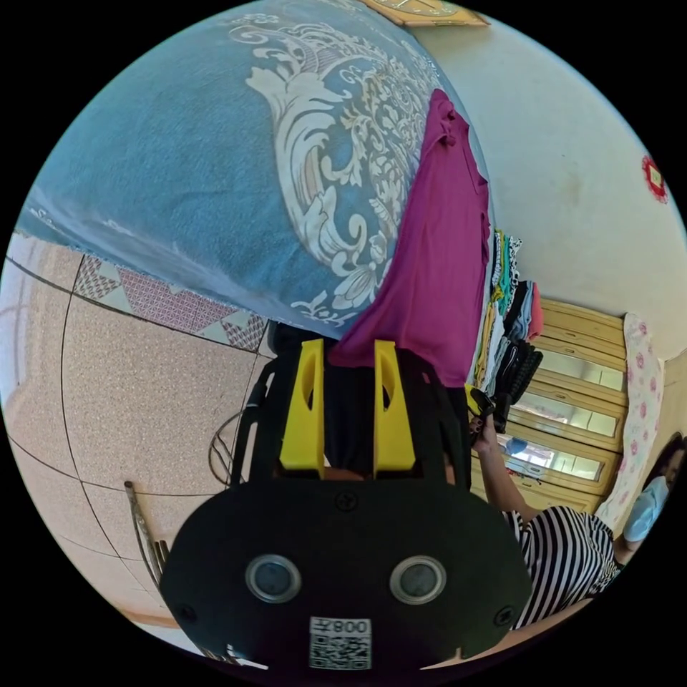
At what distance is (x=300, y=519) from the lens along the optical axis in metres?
0.041

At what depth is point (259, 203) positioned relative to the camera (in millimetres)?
69

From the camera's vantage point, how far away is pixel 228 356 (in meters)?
0.527

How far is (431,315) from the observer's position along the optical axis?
0.706 feet

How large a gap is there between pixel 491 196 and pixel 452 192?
845 millimetres

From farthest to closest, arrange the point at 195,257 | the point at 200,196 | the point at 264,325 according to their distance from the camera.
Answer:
the point at 264,325
the point at 195,257
the point at 200,196

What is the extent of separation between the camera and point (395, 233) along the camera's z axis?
13.6 centimetres

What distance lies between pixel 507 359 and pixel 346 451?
116.3 cm

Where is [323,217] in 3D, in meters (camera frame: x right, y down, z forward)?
(-0.012, -0.068, 0.091)

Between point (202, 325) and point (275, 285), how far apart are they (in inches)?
18.96

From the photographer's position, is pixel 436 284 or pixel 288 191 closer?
pixel 288 191

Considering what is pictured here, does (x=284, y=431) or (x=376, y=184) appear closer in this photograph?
(x=284, y=431)

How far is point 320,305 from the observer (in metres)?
0.136

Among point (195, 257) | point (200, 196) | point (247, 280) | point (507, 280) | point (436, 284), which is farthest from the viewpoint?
point (507, 280)

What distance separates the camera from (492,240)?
28.32 inches

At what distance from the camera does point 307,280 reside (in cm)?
11.1

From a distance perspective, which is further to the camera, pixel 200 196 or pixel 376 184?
pixel 376 184

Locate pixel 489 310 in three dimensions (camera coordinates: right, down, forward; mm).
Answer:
(608, -160, 715)

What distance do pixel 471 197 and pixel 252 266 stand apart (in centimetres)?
53.0

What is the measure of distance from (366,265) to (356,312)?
37mm

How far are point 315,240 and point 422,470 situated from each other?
0.369 ft

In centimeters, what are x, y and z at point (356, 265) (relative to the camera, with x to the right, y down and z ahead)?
(0.6, -5.1, 11.9)

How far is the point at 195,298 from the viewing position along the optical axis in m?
0.418
